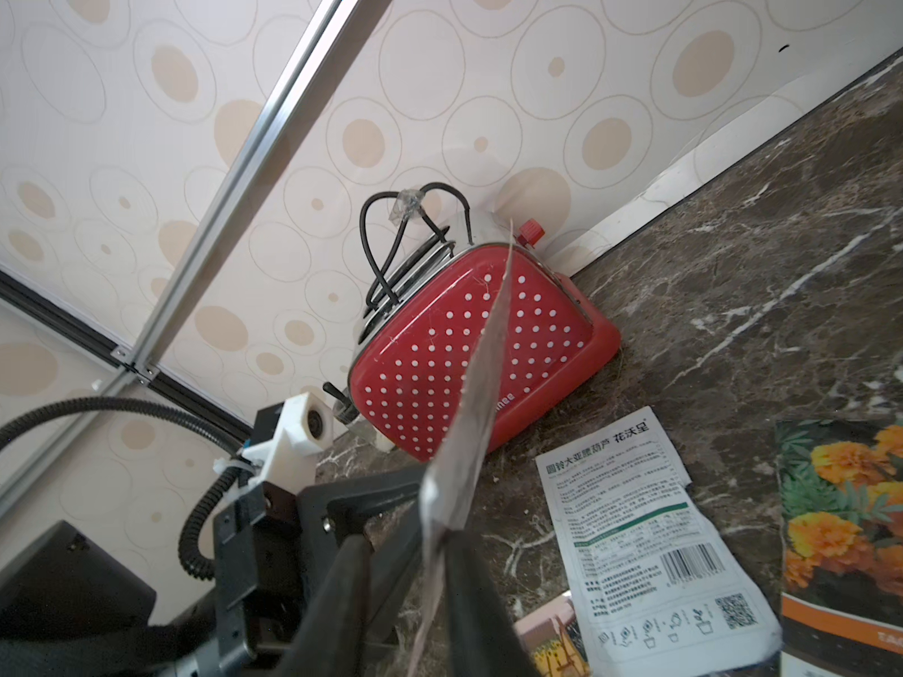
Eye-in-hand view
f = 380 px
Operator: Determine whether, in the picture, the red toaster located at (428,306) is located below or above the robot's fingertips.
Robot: above
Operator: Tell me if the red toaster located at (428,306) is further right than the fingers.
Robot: yes
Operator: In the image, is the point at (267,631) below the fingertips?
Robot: yes
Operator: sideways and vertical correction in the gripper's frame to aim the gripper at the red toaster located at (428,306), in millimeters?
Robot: right 19 / down 50
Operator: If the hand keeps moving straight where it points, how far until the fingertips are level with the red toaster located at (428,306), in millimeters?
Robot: 275
